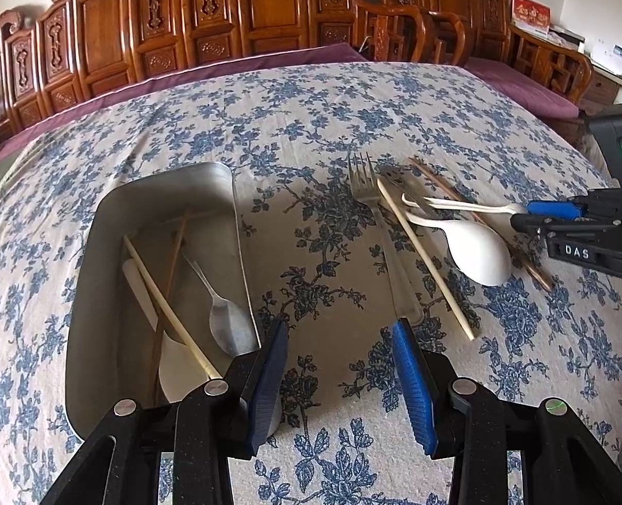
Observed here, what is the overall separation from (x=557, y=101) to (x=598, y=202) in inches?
40.46

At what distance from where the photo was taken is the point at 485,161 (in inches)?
13.44

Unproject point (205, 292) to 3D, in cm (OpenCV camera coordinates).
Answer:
(-8.0, 3.0, 22.9)

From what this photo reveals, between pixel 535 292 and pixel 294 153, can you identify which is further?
pixel 294 153

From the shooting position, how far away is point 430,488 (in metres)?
0.14

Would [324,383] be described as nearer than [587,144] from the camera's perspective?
Yes

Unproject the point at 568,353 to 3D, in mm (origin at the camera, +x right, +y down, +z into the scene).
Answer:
(199, 81, 177)

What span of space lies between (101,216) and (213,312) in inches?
5.05

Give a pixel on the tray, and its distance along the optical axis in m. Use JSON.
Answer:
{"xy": [100, 259], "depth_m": 0.209}

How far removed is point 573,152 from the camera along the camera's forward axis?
37.9 cm

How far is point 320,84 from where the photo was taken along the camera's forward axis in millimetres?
499

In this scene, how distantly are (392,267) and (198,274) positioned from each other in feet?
0.50

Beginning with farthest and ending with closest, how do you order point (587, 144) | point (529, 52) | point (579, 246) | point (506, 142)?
point (587, 144) > point (529, 52) > point (506, 142) > point (579, 246)

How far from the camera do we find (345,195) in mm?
297

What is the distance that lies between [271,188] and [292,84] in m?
0.30

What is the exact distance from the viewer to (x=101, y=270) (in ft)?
0.68

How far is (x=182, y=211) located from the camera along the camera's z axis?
0.27m

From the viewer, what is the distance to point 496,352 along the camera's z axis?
0.19m
